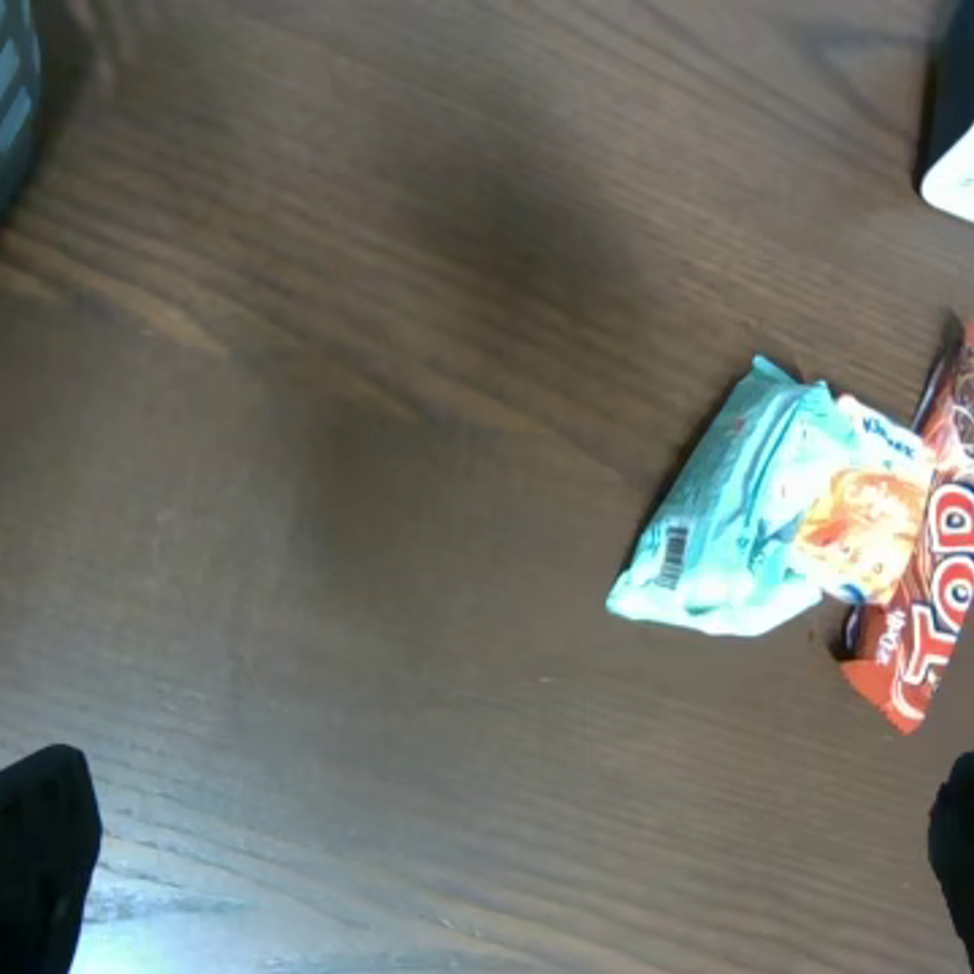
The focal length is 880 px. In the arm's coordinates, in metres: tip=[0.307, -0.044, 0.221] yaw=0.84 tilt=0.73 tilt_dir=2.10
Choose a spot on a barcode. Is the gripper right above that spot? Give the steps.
Barcode: pixel (675, 531)
Where the gripper would land: (332, 724)
Error right in the picture ≈ 0.122 m
Error up in the picture ≈ 0.073 m
Picture right, in the arm's axes = (cos(yaw), sin(yaw)) = (cos(0.84), sin(0.84)) = (0.667, 0.745)
Picture up, in the arm's axes = (-sin(yaw), cos(yaw)) = (-0.745, 0.667)
Move = error right × picture right + error up × picture up = 0.122 × (0.667, 0.745) + 0.073 × (-0.745, 0.667) = (0.027, 0.140) m
Target = tip + move = (0.307, -0.044) + (0.027, 0.140) = (0.334, 0.096) m
Length of the move = √(0.027² + 0.140²) = 0.143 m
Lined up (within 0.02 m)? 0.143 ≥ 0.02, so no
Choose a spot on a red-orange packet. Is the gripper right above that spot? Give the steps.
Red-orange packet: pixel (902, 634)
Where the gripper would land: (332, 724)
Error right in the picture ≈ 0.221 m
Error up in the picture ≈ 0.037 m
Picture right, in the arm's axes = (cos(yaw), sin(yaw)) = (cos(0.84), sin(0.84)) = (0.667, 0.745)
Picture up, in the arm's axes = (-sin(yaw), cos(yaw)) = (-0.745, 0.667)
Move = error right × picture right + error up × picture up = 0.221 × (0.667, 0.745) + 0.037 × (-0.745, 0.667) = (0.120, 0.189) m
Target = tip + move = (0.307, -0.044) + (0.120, 0.189) = (0.427, 0.145) m
Length of the move = √(0.120² + 0.189²) = 0.224 m
Lined up (within 0.02 m)? 0.224 ≥ 0.02, so no
